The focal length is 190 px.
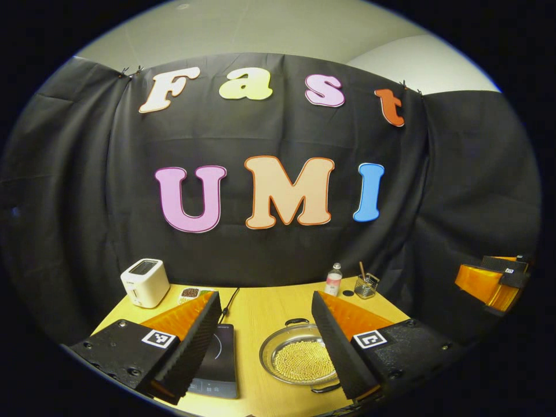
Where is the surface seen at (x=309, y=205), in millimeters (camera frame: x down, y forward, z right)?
(-11, 690, 119)

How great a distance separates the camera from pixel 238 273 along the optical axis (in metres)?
0.710

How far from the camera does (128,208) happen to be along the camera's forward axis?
2.022 ft

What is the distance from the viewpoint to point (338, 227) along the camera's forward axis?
0.736 m

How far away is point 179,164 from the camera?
629mm

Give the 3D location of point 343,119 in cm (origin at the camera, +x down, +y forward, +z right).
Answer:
(-43.2, 67.4, 28.3)

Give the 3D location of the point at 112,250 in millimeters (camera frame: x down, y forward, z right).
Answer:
(222, 593, -782)

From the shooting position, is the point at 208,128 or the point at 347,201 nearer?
the point at 208,128

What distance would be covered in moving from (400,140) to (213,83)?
903 mm

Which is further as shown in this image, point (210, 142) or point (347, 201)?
point (347, 201)

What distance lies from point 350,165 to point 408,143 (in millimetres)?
368

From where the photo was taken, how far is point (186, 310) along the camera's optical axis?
0.319 ft

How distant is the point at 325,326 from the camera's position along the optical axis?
0.095 m

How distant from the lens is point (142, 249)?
2.103 ft

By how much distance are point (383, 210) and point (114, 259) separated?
4.267ft

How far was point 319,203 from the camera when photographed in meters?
0.694

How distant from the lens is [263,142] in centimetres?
64.8

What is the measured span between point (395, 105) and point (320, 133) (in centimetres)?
47.9

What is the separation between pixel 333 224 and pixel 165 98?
980 mm

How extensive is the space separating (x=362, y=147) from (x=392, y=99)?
392mm

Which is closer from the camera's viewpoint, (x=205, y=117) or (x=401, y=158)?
(x=205, y=117)
